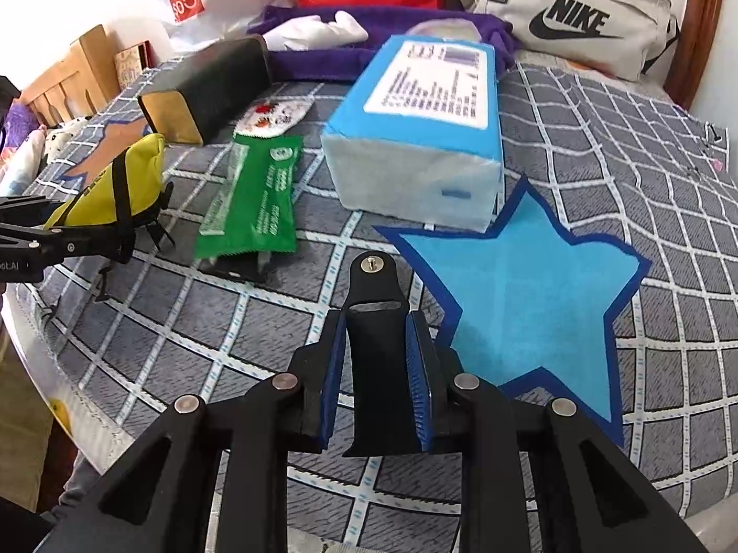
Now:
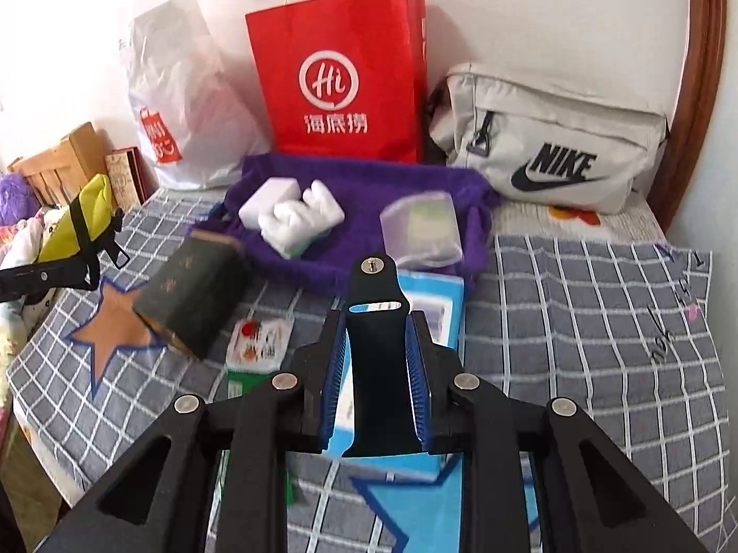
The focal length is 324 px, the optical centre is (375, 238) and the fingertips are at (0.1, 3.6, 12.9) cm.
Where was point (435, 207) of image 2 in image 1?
[459, 28]
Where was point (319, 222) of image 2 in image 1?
[344, 35]
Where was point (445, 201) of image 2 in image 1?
[469, 26]
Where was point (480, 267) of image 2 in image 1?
[504, 77]
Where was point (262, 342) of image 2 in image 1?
[277, 114]
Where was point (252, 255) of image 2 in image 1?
[274, 59]
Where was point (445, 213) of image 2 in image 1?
[469, 29]
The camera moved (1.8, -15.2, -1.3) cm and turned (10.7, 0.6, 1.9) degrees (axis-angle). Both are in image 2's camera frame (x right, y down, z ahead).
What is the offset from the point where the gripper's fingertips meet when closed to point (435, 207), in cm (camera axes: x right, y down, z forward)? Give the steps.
Match in image 1: (459, 28)
Lens distortion: too large to triangulate
Estimated depth ≈ 35.9 cm
Right of the camera = (x − centre x) × depth / focal length = (435 − 375) × 35.9 / 324 = 6.6 cm
Down from the camera = (y − centre y) × depth / focal length = (207 − 238) × 35.9 / 324 = -3.4 cm
Offset = (right, down, depth) − fingertips = (6.6, -3.4, 35.9) − (0.1, 3.6, 12.9) = (6.5, -7.0, 23.0) cm
Between the fingers? no
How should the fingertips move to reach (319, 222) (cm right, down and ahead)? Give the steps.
Match in image 1: (344, 35)
Lens distortion: too large to triangulate
Estimated depth ≈ 37.0 cm
Right of the camera = (x − centre x) × depth / focal length = (319 − 375) × 37.0 / 324 = -6.4 cm
Down from the camera = (y − centre y) × depth / focal length = (222 − 238) × 37.0 / 324 = -1.8 cm
Offset = (right, down, depth) − fingertips = (-6.4, -1.8, 37.0) − (0.1, 3.6, 12.9) = (-6.5, -5.4, 24.1) cm
Between the fingers? no
